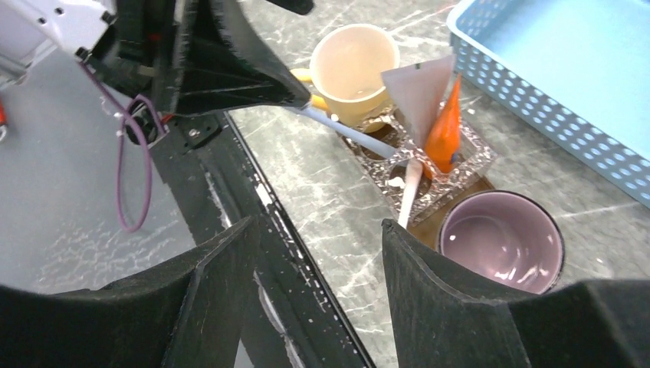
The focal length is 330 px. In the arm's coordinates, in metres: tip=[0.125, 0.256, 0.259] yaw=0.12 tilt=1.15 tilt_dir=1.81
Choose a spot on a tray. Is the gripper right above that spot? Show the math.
Tray: at (553, 54)
Going straight down, the gripper lands at: (383, 253)
Offset right in the image ≈ 0.207 m
Offset up in the image ≈ 0.224 m
Image right, in the arm's axes = (cos(yaw), sin(yaw)) = (cos(0.12), sin(0.12)) = (0.993, 0.120)
Image up, in the arm's axes = (-sin(yaw), cos(yaw)) = (-0.120, 0.993)
Move = offset right * image right + offset up * image up = 0.207 * (0.993, 0.120) + 0.224 * (-0.120, 0.993) = (0.179, 0.247) m
New position = tip + move = (0.125, 0.256) + (0.179, 0.247) = (0.304, 0.503) m
Distance to move = sqrt(0.179^2 + 0.247^2) = 0.305 m
Lined up (within 0.02 m)? 0.305 >= 0.02, so no
